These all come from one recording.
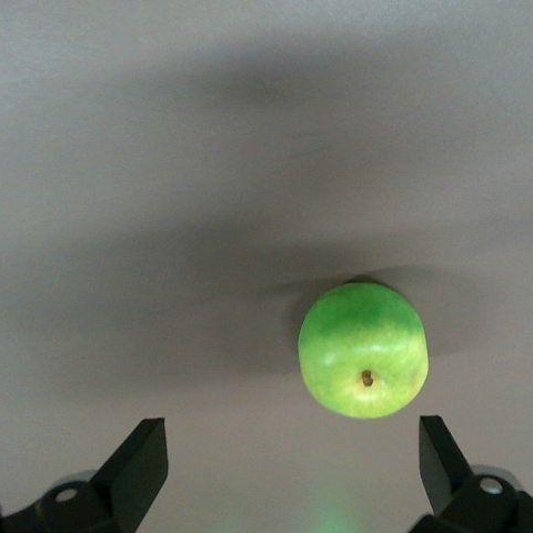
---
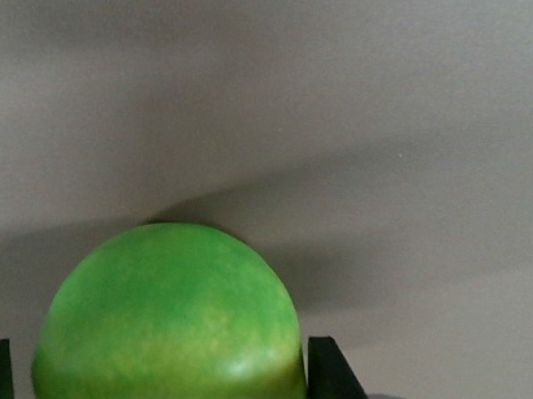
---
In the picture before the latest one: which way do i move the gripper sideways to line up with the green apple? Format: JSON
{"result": "right"}
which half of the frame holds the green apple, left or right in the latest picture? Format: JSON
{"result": "left"}
